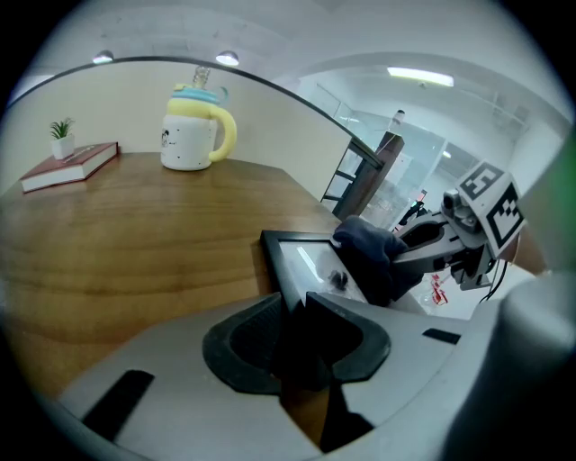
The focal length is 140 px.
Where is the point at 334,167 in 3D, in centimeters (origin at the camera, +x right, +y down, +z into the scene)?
(21.0, -29.7, 61.9)

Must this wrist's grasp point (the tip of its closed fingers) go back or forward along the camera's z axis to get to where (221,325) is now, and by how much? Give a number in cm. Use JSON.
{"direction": "back", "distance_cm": 6.0}

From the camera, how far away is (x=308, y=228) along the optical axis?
225 mm

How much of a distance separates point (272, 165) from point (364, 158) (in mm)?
706

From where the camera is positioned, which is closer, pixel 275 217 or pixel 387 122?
pixel 275 217

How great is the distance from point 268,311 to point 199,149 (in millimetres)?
303

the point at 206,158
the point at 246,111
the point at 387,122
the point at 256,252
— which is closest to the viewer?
the point at 256,252

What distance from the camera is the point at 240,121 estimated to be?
0.325 metres

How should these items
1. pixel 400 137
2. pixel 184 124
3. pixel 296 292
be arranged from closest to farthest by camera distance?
pixel 296 292
pixel 184 124
pixel 400 137

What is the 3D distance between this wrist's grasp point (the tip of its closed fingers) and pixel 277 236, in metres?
0.069

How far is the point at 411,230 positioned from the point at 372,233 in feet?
0.274

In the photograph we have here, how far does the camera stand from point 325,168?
596 millimetres

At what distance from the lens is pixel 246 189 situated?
10.05 inches

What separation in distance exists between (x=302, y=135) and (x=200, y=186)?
0.415 metres

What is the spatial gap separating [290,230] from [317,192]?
523 millimetres

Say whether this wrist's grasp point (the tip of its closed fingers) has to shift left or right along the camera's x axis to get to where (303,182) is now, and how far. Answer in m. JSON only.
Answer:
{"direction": "right", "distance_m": 0.046}

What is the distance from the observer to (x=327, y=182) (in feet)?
2.162

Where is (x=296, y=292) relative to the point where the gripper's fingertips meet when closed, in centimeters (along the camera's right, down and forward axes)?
(-0.4, 0.3, 0.2)

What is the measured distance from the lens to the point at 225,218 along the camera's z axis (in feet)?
0.553

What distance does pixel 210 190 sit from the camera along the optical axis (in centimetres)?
20.6

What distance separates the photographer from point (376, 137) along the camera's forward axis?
2.424 metres

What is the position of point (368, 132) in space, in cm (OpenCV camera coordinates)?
(178.6, -222.3, 251.7)

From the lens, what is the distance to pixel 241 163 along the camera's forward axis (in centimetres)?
38.3

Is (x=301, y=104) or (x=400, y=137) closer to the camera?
(x=301, y=104)

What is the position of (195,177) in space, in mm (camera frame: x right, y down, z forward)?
(-186, -98, 222)

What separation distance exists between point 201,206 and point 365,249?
22.3cm

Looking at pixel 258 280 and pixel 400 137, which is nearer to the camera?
pixel 258 280
